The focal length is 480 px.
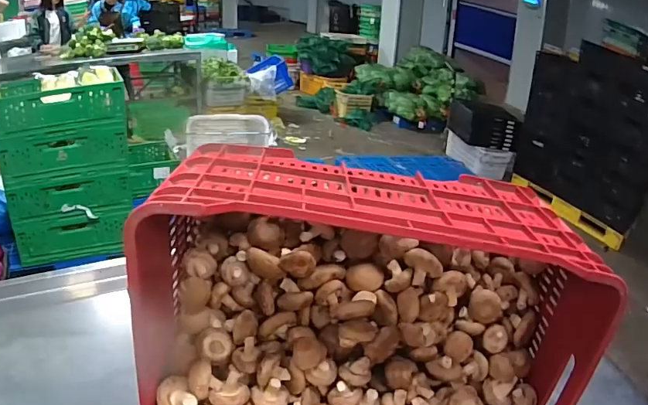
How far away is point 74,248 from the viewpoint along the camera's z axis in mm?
1882

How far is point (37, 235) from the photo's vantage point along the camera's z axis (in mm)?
1803

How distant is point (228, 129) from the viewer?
2511 mm

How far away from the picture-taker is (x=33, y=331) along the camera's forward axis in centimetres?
74.6

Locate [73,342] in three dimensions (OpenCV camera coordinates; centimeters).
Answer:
(-44.9, 24.9, 74.9)

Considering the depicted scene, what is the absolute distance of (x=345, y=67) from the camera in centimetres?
533.1

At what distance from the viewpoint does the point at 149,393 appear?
0.534 m

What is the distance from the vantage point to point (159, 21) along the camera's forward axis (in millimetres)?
6095

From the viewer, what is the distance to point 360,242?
63.3 cm

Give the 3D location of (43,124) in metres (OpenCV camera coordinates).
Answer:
(-1.137, -0.368, 1.727)

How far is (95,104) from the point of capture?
6.004 feet
